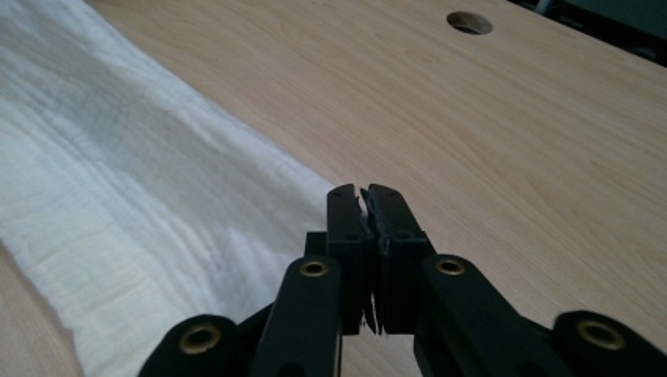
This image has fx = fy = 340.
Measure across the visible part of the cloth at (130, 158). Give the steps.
True size ~ 16.3 cm
Edge pixels: (36, 286), (185, 85)
Apparent size = sqrt((185 - 36)**2 + (286 - 85)**2) = 250 px
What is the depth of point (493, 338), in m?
0.051
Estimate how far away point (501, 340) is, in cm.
5.0
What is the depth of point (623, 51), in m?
0.353
